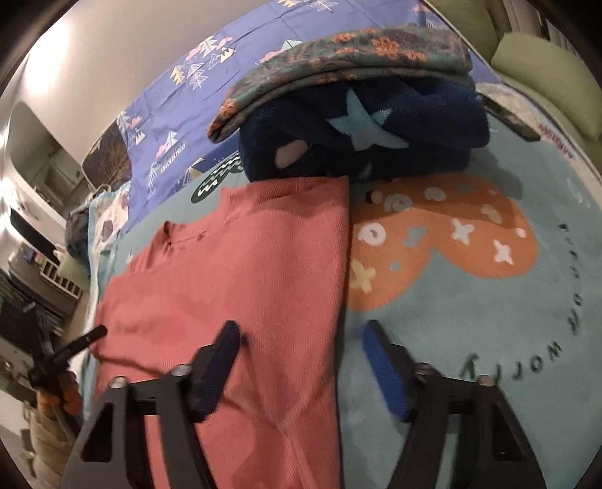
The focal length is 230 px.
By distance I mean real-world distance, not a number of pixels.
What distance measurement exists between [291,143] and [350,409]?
17.5 centimetres

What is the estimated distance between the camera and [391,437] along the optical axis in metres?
0.080

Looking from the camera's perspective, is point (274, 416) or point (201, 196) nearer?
point (274, 416)

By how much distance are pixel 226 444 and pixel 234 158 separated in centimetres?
36.1

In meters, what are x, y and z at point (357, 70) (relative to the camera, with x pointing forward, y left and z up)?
(0.107, -0.035, 0.125)

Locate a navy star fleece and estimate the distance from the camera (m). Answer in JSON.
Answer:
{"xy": [361, 139], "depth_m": 0.134}

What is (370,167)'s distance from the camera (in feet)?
0.521

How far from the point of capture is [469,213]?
12.2 cm

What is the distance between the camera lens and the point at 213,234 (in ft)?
0.706

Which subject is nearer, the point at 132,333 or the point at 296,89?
the point at 296,89

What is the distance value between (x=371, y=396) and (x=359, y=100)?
0.552 feet

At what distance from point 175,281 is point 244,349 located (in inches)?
4.96

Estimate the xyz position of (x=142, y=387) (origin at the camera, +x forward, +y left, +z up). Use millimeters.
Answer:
(62, 60, -46)

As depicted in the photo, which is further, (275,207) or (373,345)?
(275,207)

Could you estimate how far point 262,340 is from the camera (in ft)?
0.396

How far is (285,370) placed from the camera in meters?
0.109

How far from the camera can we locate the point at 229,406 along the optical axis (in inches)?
4.59

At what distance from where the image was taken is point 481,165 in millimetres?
140
